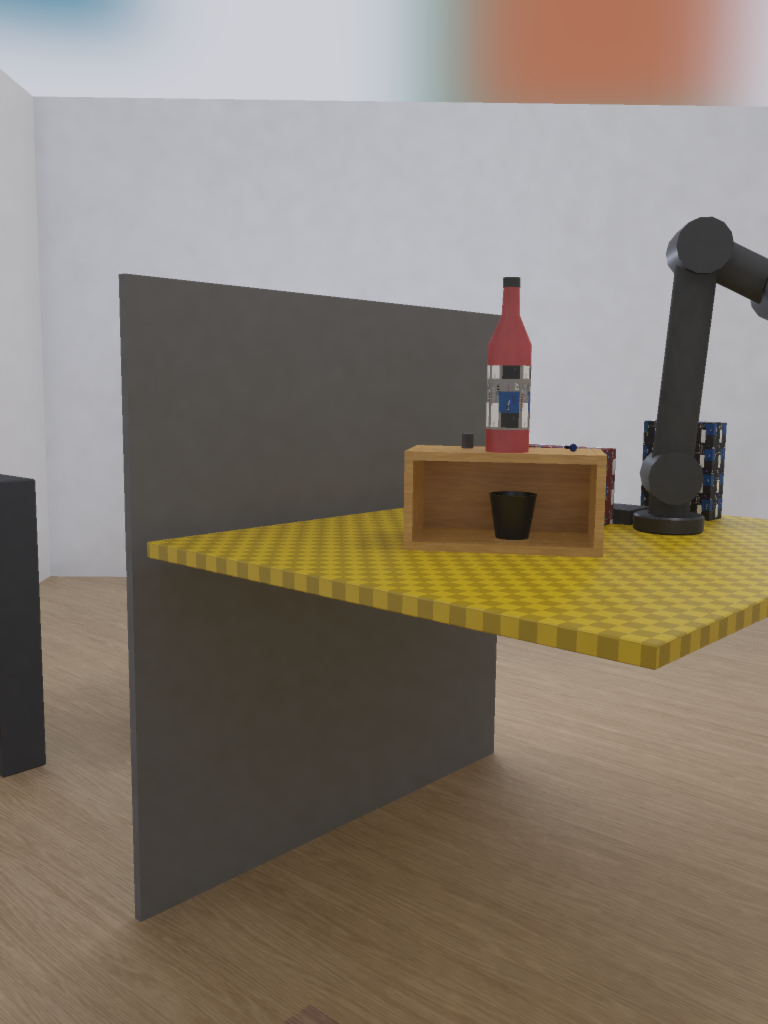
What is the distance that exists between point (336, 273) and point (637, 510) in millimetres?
3274

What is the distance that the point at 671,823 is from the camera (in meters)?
2.286

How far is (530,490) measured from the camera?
70.71 inches

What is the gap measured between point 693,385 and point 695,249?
0.259m

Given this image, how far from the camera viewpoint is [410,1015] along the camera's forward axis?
5.173 feet

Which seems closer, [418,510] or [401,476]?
[418,510]

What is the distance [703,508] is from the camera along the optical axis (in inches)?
82.16

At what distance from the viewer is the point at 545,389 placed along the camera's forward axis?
5.032 metres

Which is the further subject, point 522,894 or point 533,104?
point 533,104

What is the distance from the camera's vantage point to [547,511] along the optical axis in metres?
1.796

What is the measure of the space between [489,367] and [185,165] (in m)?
3.776

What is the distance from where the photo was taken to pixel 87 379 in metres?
5.004

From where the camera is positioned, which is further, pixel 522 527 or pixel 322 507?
pixel 322 507

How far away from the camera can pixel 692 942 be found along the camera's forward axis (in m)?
1.794

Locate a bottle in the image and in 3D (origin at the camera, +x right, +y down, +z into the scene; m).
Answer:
(509, 378), at (0.215, -0.229, 1.614)

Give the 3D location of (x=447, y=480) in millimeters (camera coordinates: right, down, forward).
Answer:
(123, -61, 1818)

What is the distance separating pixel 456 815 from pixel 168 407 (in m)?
1.237

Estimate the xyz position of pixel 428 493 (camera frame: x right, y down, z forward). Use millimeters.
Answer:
(86, -36, 1827)
